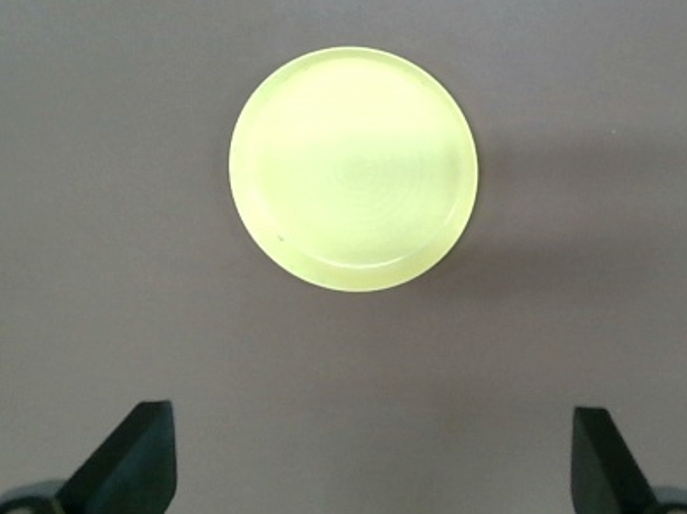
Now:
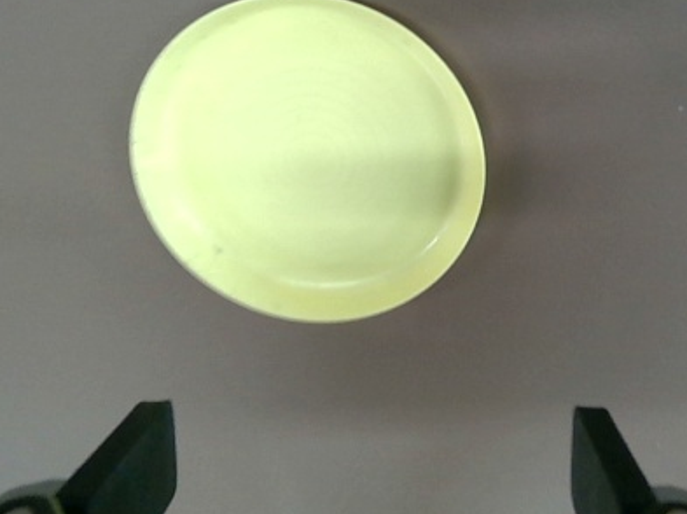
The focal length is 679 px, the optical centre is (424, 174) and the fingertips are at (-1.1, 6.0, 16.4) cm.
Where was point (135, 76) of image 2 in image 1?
[235, 106]
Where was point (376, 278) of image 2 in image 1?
[395, 261]
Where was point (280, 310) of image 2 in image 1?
[323, 283]
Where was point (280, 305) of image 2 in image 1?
[324, 279]
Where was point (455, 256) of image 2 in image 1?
[455, 238]
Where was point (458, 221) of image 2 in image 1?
[458, 211]
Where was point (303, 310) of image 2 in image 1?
[340, 283]
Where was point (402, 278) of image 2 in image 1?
[416, 258]
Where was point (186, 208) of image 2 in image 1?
[263, 203]
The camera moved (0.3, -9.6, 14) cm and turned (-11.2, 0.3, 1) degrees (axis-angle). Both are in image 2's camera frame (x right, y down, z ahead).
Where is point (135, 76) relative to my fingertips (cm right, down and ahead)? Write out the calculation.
In image 1: (235, 106)
Lens distortion: small
With the camera's turn undone = (235, 106) rotated by (11.2, -0.3, -1) degrees = (221, -29)
Parallax in y = -29 - 76 = -105 px
Pixels from centre = -29 - 174 = -203 px
Depth = (focal length · move down - pixels from centre · move ahead) / parallax = (679 · (-9.6) - (-203) · 14) / (-105) = (-6518.4 - (-2842)) / (-105) = -3676.4 / (-105) = 35.0 cm
Right of the camera = (x - centre x) · depth / focal length = (135 - 424) · 35.0 / 679 = -14.9 cm
Down from the camera = (y - centre y) · depth / focal length = (76 - 174) · 35.0 / 679 = -5.1 cm
Offset = (right, down, depth) - fingertips = (-14.9, -5.1, 35.0) - (-1.1, 6.0, 16.4) = (-13.8, -11.1, 18.6) cm
Between the fingers? no
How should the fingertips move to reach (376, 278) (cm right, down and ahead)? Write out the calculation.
In image 1: (395, 261)
Lens distortion: small
With the camera's turn undone = (395, 261) rotated by (11.2, -0.3, -1) degrees = (392, 128)
Parallax in y = 128 - 278 = -150 px
Pixels from centre = 128 - 174 = -46 px
Depth = (focal length · move down - pixels from centre · move ahead) / parallax = (679 · (-9.6) - (-46) · 14) / (-150) = (-6518.4 - (-644)) / (-150) = -5874.4 / (-150) = 39.2 cm
Right of the camera = (x - centre x) · depth / focal length = (376 - 424) · 39.2 / 679 = -2.8 cm
Down from the camera = (y - centre y) · depth / focal length = (278 - 174) · 39.2 / 679 = 6.0 cm
Offset = (right, down, depth) - fingertips = (-2.8, 6.0, 39.2) - (-1.1, 6.0, 16.4) = (-1.7, 0.0, 22.8) cm
Between the fingers? no
